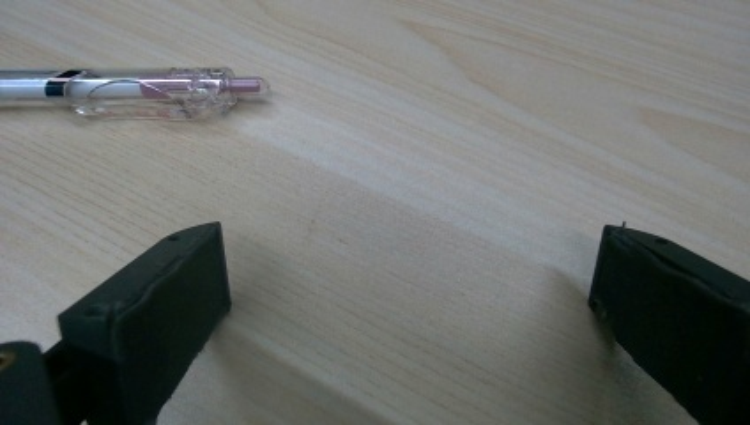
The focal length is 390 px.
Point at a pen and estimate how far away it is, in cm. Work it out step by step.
Position in the image: (167, 92)
Edge pixels: (134, 69), (134, 117)
Apparent size = 117 - 69 = 48 px
True size ~ 1.5 cm
Distance from the camera = focal length * true size / apparent size = 390 * 1.5 / 48 = 12.2 cm
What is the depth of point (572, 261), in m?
0.102
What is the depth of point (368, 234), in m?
0.106
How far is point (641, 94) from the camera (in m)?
0.128
